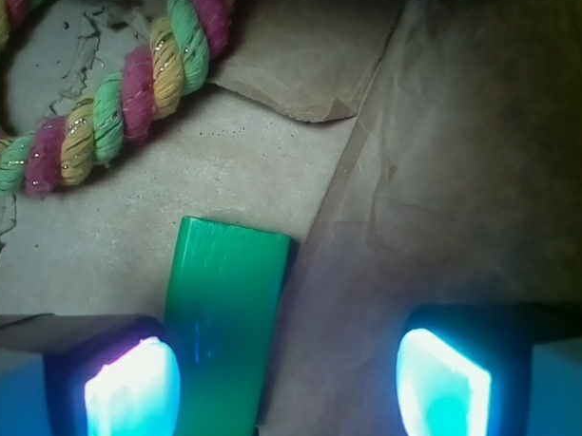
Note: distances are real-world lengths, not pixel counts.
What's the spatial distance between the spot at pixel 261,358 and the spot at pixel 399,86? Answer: Roughly 0.089 m in a straight line.
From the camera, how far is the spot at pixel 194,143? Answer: The camera is 0.095 m from the spot at pixel 194,143.
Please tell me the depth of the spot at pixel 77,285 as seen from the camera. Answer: It's roughly 0.091 m from the lens.
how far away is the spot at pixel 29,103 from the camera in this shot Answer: Close to 0.091 m.
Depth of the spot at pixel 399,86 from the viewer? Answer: Close to 0.096 m.
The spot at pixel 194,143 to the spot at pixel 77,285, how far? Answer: Roughly 0.057 m in a straight line.
